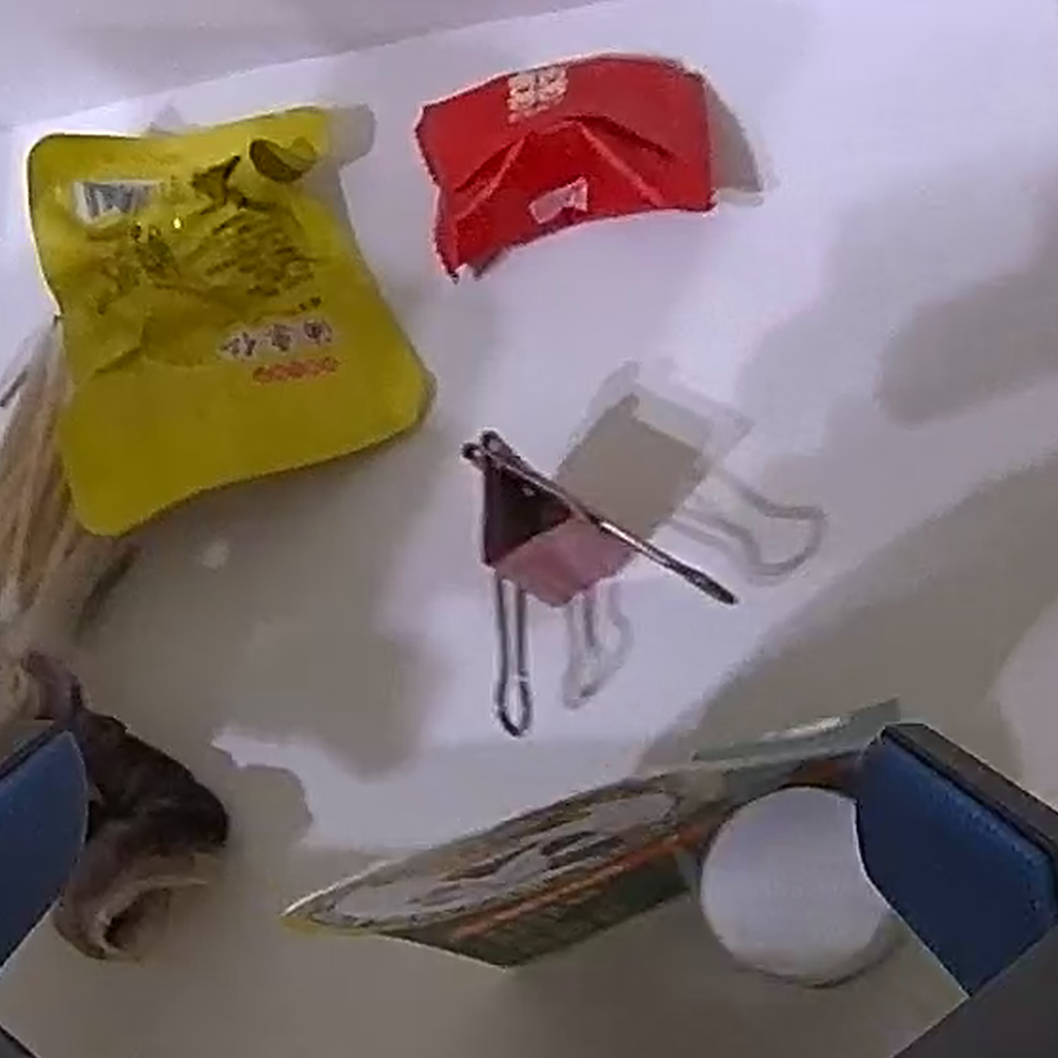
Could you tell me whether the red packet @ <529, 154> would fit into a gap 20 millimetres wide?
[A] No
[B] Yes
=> A
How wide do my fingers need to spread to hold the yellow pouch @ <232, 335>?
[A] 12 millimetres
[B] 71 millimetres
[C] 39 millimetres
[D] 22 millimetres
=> B
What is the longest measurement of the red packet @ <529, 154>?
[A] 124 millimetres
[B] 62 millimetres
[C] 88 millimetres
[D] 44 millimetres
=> B
